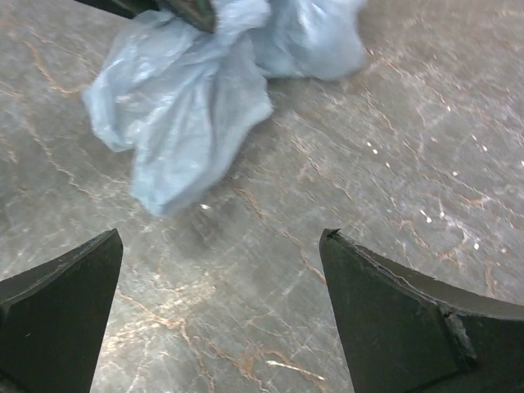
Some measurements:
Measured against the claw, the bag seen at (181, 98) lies left.
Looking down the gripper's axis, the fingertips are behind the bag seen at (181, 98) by nine centimetres.
